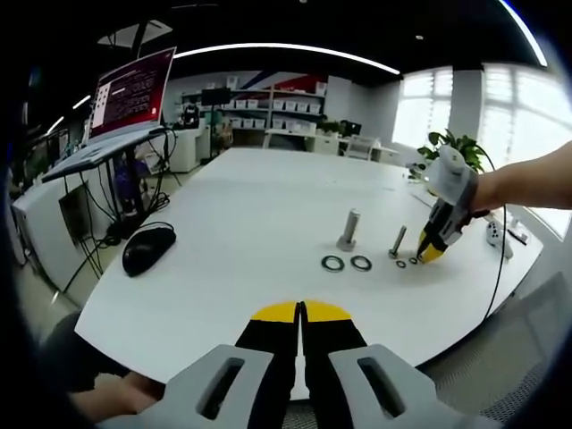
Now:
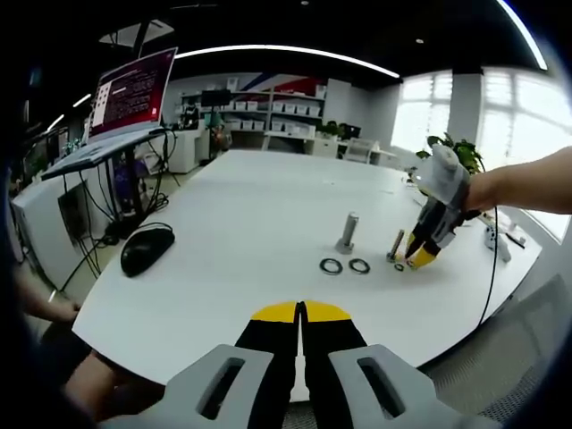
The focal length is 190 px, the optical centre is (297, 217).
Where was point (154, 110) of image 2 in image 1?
[154, 110]
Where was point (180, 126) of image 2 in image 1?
[180, 125]
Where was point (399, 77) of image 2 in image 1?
[400, 73]
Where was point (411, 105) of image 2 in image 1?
[412, 101]
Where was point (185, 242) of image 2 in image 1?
[187, 241]
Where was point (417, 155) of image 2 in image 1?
[419, 151]
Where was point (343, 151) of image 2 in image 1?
[344, 148]
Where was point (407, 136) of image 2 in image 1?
[408, 132]
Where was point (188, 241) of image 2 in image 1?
[189, 240]
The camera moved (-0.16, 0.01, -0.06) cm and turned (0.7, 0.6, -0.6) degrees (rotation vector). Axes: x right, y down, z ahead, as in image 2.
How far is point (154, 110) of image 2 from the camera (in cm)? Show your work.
In image 1: (154, 110)
Lens distortion: too large to triangulate
Depth by eye ≈ 32.8 cm
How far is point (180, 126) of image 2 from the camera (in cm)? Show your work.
In image 1: (180, 125)
Lens distortion: too large to triangulate
Depth by eye ≈ 348.3 cm
